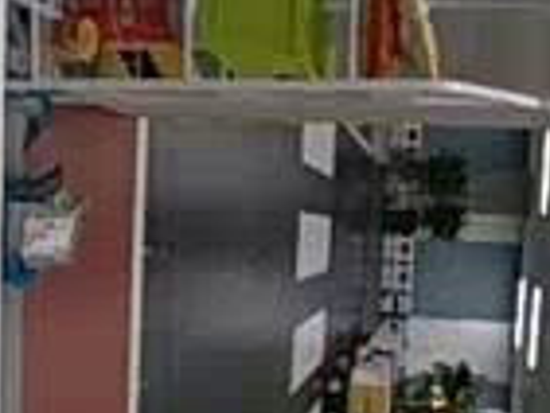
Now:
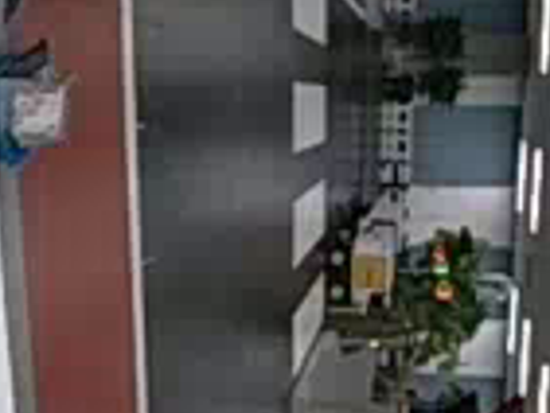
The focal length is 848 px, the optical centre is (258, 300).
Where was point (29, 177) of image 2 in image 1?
[34, 299]
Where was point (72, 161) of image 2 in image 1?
[77, 284]
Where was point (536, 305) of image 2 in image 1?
out of view
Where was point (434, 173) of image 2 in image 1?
[434, 305]
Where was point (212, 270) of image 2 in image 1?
[209, 395]
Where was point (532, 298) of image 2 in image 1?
out of view
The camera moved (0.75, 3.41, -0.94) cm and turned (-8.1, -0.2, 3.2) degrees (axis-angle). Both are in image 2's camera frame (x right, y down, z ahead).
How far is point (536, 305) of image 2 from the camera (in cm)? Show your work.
In image 1: out of view, so can't triangulate
Depth by eye: about 1020.4 cm
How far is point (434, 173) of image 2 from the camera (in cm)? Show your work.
In image 1: (434, 305)
Lens distortion: small
Corrected for the turn = (434, 305) rotated by (8.1, 0.2, -3.2) degrees = (436, 174)
Disparity in x = 436 - 434 = 2 px, too small to triangulate
Depth by eye: about 1066.9 cm
